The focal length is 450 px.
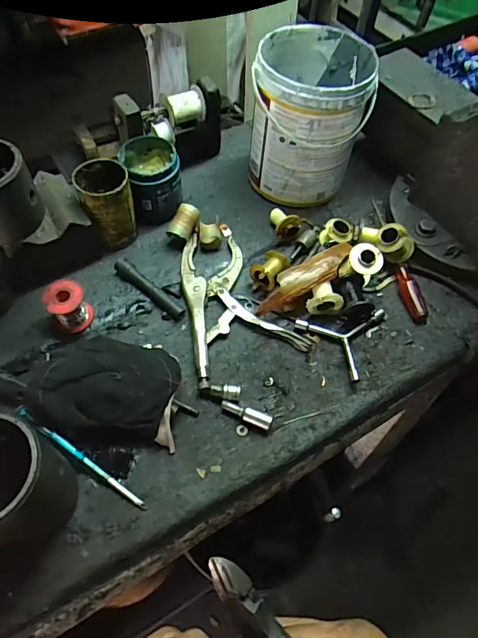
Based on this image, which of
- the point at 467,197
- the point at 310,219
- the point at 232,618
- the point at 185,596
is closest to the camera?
the point at 467,197

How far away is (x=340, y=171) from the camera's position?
2.456 feet

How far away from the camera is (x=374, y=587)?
3.943 feet

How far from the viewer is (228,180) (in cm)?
80.7

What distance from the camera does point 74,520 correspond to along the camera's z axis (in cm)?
52.5

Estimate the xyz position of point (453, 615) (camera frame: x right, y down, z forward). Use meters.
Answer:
(0.560, 0.776, 1.188)

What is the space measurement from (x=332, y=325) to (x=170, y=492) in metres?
0.314

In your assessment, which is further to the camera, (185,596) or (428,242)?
(185,596)

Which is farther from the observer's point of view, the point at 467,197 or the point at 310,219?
the point at 310,219

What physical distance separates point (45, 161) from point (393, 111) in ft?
2.799

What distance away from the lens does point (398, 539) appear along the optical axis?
1.273m

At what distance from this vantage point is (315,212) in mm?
779

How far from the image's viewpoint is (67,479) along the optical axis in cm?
52.4

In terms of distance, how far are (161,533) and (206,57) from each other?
45.26 inches

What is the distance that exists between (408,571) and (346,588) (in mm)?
187

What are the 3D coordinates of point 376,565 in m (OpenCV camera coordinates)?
(0.372, 0.666, 1.227)

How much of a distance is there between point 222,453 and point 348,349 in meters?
0.216

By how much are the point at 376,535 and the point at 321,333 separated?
904mm

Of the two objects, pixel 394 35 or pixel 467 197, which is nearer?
pixel 467 197

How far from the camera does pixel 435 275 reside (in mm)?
687

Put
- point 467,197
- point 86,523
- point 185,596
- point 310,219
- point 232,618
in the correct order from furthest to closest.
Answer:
point 232,618, point 185,596, point 310,219, point 467,197, point 86,523

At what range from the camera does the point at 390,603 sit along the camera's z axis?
3.898 feet

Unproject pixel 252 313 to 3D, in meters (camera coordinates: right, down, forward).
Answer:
(0.019, -0.008, 0.648)
